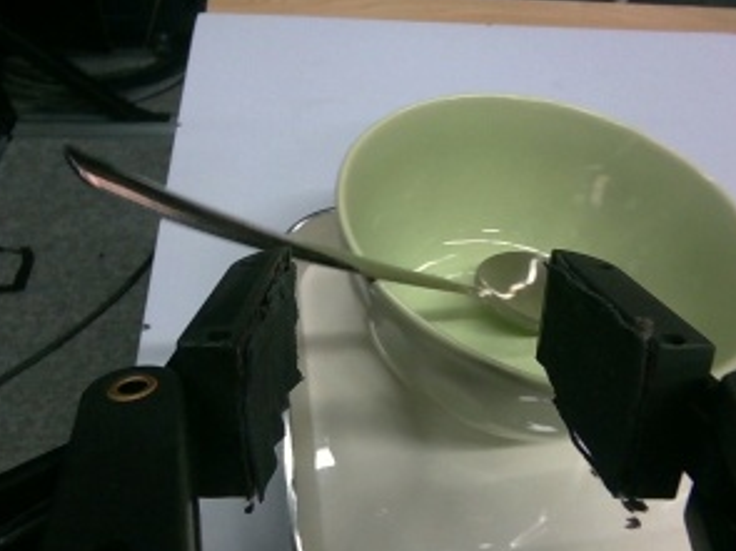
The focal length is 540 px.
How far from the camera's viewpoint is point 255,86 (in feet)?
0.990

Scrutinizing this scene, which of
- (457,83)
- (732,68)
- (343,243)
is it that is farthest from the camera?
(732,68)

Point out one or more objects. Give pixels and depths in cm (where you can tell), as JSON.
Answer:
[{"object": "slim silver spoon", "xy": [253, 235]}, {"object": "white rectangular dish", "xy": [402, 499], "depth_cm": 16.2}, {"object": "pale green round bowl", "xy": [575, 210], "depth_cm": 20.5}]

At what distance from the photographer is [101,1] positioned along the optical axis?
1.197 m

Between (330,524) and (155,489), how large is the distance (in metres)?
0.114

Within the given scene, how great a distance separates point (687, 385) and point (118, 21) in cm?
147.5

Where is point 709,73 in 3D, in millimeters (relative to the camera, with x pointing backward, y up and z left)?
(-364, 137, -232)

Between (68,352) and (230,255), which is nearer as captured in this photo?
(230,255)

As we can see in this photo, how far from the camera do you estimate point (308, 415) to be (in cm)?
17.7

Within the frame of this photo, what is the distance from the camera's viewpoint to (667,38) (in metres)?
0.393

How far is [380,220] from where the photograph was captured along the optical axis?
0.608 ft

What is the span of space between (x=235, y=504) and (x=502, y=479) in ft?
0.268

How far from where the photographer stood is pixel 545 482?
169 millimetres

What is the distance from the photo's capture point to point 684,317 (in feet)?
0.544

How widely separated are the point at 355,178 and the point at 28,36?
1242 mm

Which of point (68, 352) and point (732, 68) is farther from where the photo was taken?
point (68, 352)

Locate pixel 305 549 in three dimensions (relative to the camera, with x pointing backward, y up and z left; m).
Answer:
(-0.151, -0.077, 0.018)

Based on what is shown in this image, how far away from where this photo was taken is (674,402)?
7.3 centimetres
